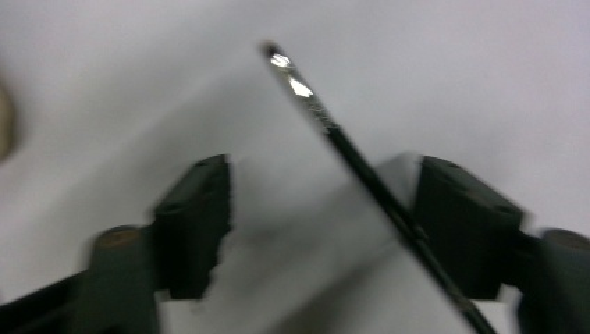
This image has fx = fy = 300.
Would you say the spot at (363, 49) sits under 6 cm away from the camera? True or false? False.
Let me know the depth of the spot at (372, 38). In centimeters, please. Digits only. 10.5
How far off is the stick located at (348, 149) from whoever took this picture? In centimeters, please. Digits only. 10.6
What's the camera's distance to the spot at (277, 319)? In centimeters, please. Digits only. 10.8
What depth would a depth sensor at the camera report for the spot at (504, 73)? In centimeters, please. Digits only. 10.4
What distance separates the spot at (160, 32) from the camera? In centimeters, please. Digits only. 10.6
